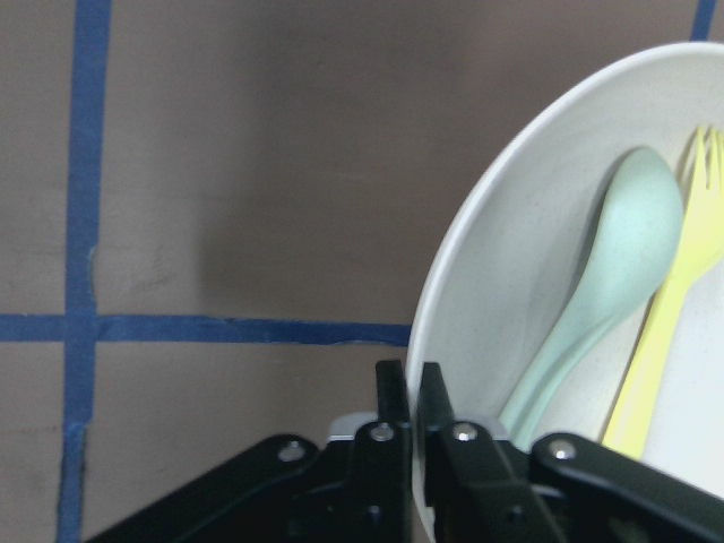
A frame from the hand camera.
Question: Say which is more distant from the camera: the surface at (515,481) or the surface at (425,43). Answer in a sentence.
Answer: Of the surface at (515,481) and the surface at (425,43), the one with the larger depth is the surface at (425,43).

Question: Which object lies further away from the lens, the surface at (556,40) or the surface at (414,420)? Answer in a sentence.
Answer: Between the surface at (556,40) and the surface at (414,420), the object deeper in the scene is the surface at (556,40).

Question: distance from camera to the surface at (8,264)? Answer in a sentence.
Answer: The depth at the surface at (8,264) is 6.9in.

Question: Say the depth of the surface at (503,48). Answer in a sentence.
Answer: The depth of the surface at (503,48) is 8.2in.

Question: From this vantage point, how far off is the surface at (214,177)? Answer in a sentence.
Answer: The photo places the surface at (214,177) at a depth of 7.4in.

